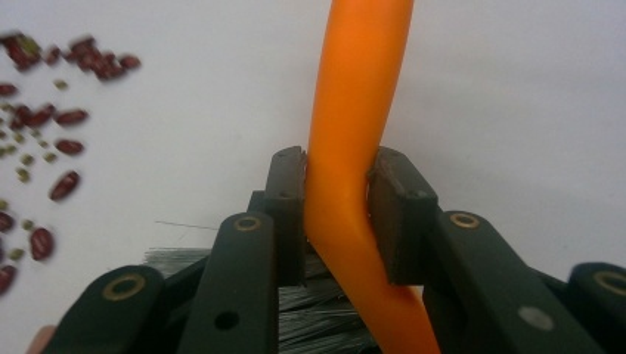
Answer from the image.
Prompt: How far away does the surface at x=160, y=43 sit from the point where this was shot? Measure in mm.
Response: 188 millimeters

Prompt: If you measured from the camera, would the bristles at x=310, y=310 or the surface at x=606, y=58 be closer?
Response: the bristles at x=310, y=310

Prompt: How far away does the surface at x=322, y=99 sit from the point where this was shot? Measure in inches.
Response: 3.4 inches

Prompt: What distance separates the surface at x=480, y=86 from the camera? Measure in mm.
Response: 149 millimeters

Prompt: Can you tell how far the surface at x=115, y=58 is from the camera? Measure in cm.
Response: 18.8 centimeters

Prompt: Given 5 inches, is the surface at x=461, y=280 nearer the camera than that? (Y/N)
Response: Y

